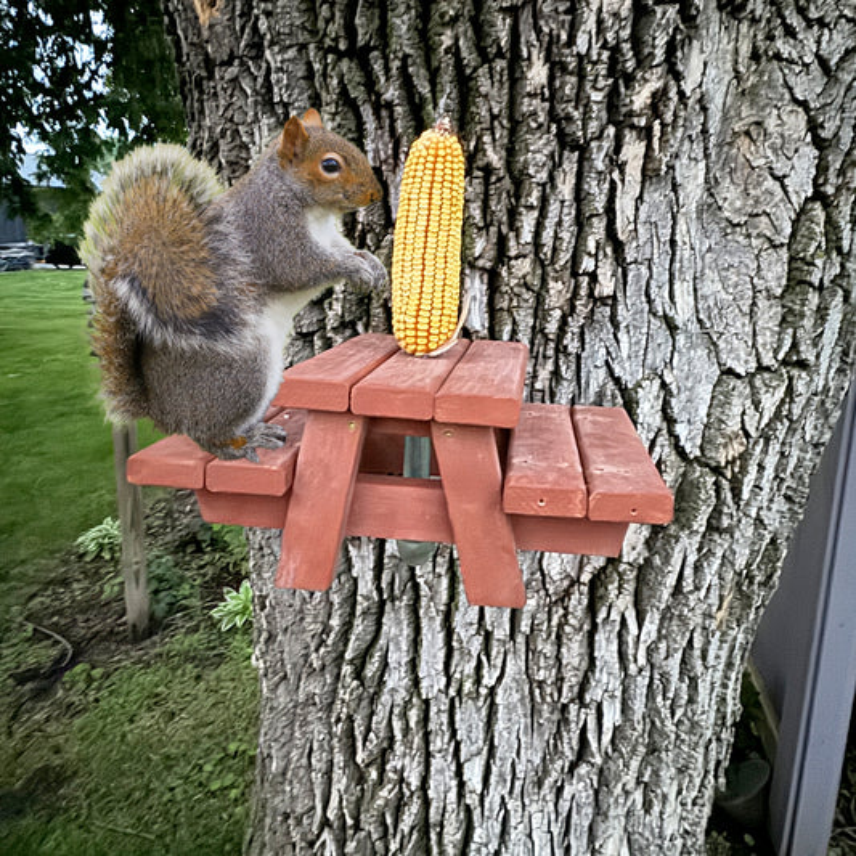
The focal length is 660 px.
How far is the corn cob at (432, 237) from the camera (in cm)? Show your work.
Opposite edges: (436, 123), (433, 356)
Real size ≈ 20.1 cm
Size in the image = √((436 - 433)² + (356 - 123)²) = 233 px
Distance from the camera = focal length × real size / size in the image = 660 × 20.1 / 233 = 56.9 cm
